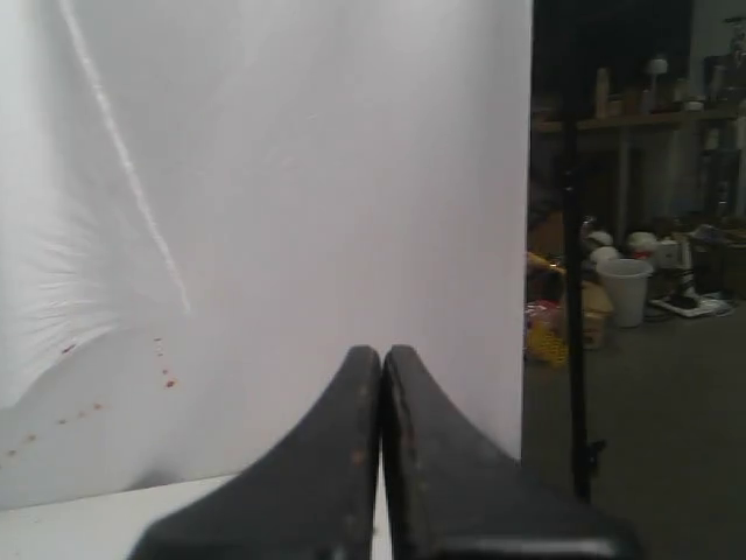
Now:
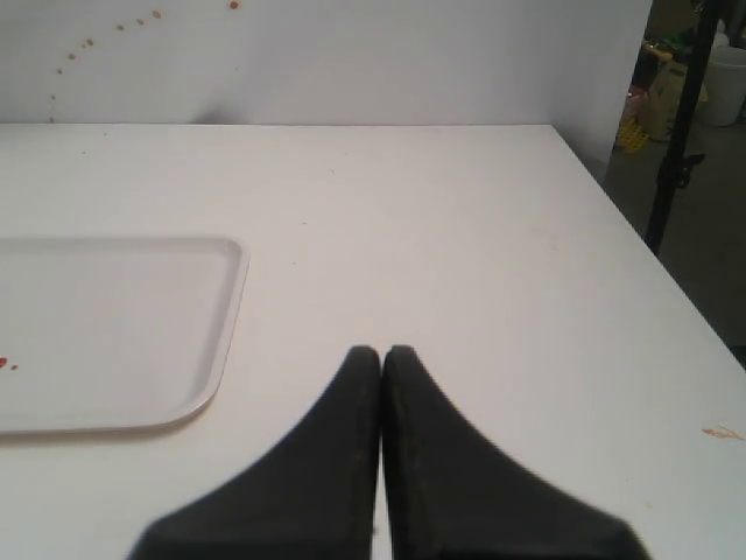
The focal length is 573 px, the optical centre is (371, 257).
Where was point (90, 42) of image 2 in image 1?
[32, 438]
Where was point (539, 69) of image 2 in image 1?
[444, 397]
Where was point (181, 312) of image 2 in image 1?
out of view
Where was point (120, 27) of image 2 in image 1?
[62, 421]
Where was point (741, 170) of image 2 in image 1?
[660, 373]
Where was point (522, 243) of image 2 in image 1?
out of view
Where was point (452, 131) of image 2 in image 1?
hidden
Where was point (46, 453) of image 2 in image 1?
out of view
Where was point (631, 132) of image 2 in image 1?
[553, 346]
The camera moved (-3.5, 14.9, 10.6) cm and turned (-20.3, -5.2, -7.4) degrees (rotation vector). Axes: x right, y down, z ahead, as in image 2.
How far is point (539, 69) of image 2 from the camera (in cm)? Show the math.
Same point in image 1: (444, 397)
Lens distortion: small
Without the rotation = (444, 397) rotated by (20.3, 5.2, 7.4) degrees = (490, 203)
Disparity in y = 203 - 69 = 134 px
Pixels from centre = 203 - 257 = -54 px
Depth = (focal length * move down - pixels from centre * move ahead) / disparity = (573 * 14.9 - (-54) * 10.6) / 134 = (8537.7 - (-572.4)) / 134 = 9110.1 / 134 = 68.0 cm
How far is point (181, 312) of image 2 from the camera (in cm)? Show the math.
Same point in image 1: out of view, so can't triangulate
Estimated depth ≈ 41.6 cm
